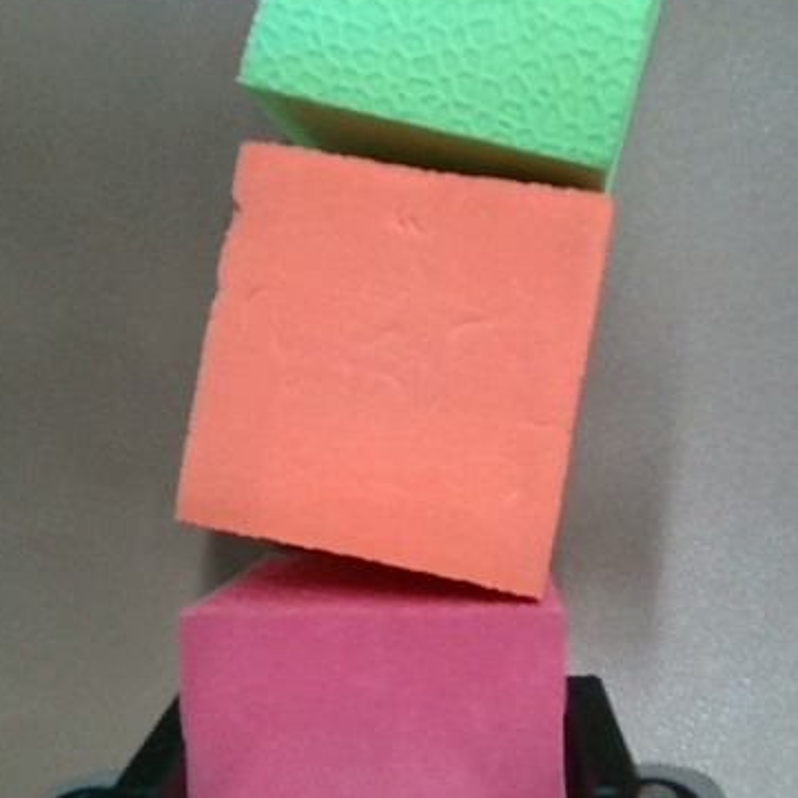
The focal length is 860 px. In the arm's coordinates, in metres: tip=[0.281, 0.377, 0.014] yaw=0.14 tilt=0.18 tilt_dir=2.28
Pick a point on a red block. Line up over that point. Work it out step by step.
Red block: at (375, 750)
Spot straight below the gripper: (393, 710)
Error right in the image ≈ 0.004 m
Error up in the image ≈ 0.007 m (as if seen from straight overhead; perspective puts the point's pixel below the landing spot)
Image right, in the arm's axes = (cos(yaw), sin(yaw)) = (cos(0.14), sin(0.14)) = (0.990, 0.140)
Image up, in the arm's axes = (-sin(yaw), cos(yaw)) = (-0.140, 0.990)
Move = error right * image right + error up * image up = 0.004 * (0.990, 0.140) + 0.007 * (-0.140, 0.990) = (0.003, 0.007) m
New position = tip + move = (0.281, 0.377) + (0.003, 0.007) = (0.284, 0.384) m
Distance to move = sqrt(0.003^2 + 0.007^2) = 0.008 m
Lined up already (within 0.02 m)? 0.008 < 0.02, so yes
